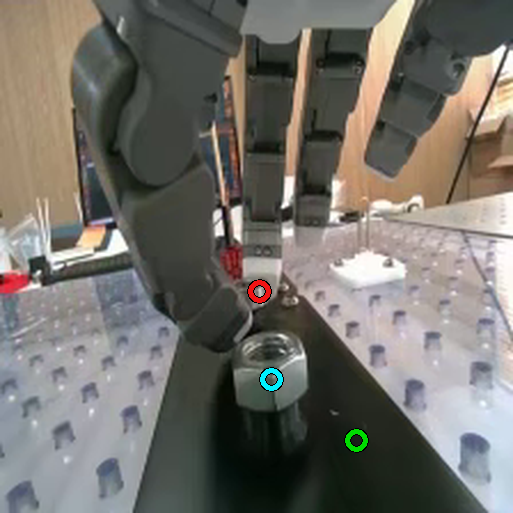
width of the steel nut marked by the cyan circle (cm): 1.8
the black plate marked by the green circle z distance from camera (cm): 7.8
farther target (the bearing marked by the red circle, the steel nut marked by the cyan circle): bearing
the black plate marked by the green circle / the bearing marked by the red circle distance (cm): 7.4
